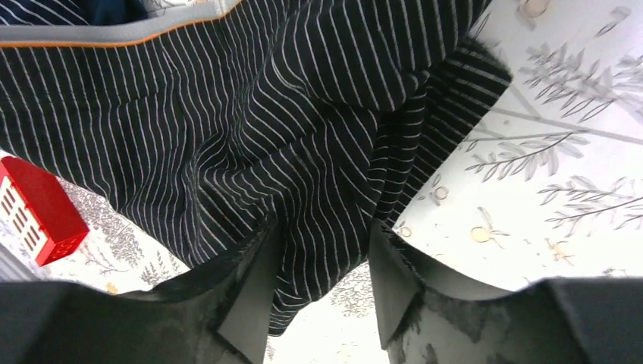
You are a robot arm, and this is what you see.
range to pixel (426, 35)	4.2 in.
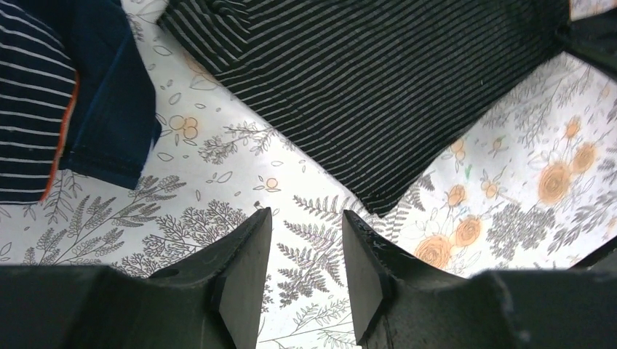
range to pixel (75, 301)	1.2 in.
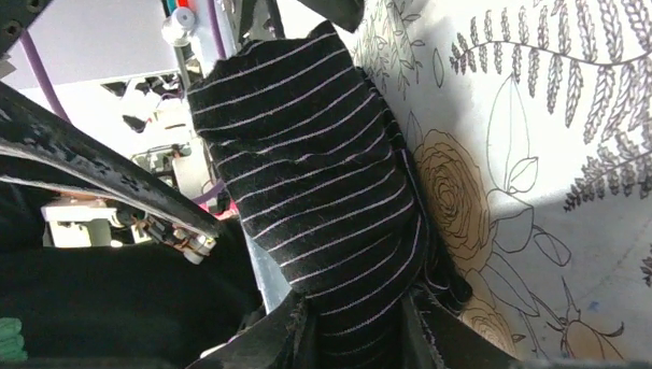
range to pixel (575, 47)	3.0 in.
